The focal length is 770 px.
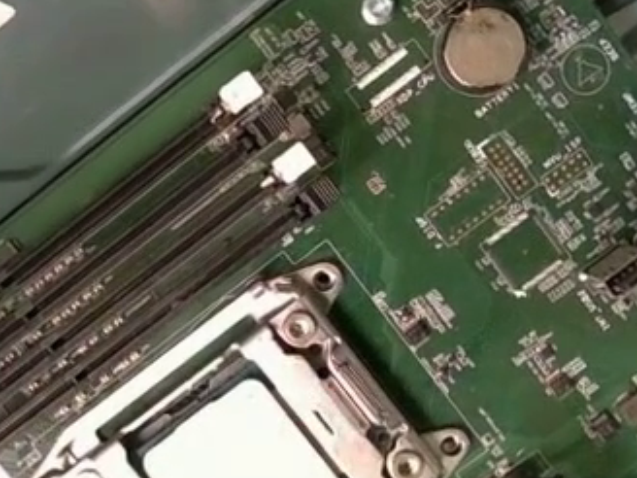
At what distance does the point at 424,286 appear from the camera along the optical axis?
20.3 cm

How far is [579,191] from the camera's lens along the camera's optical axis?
0.661ft

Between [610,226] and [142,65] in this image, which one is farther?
[610,226]

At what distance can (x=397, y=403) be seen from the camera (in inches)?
8.10

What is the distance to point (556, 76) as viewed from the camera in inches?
7.80

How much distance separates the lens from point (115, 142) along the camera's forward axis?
195 mm

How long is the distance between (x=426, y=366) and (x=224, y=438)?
0.184 ft

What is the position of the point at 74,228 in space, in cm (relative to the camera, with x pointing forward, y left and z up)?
(19.4, 6.2, 0.3)

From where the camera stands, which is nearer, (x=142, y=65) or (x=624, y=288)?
(x=142, y=65)

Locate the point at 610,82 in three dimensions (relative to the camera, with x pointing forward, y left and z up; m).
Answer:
(0.199, -0.074, 0.040)

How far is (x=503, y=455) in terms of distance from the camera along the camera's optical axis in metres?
0.208

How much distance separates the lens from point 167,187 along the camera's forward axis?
0.194 metres

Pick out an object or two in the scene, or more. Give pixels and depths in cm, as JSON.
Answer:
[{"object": "silver-topped cpu", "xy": [239, 465], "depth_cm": 19.7}]

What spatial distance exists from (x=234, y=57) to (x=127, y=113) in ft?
0.101

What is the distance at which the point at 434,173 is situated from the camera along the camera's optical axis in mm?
199

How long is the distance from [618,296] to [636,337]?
2.2 cm

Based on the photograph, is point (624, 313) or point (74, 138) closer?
point (74, 138)

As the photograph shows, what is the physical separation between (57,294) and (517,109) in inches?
5.02
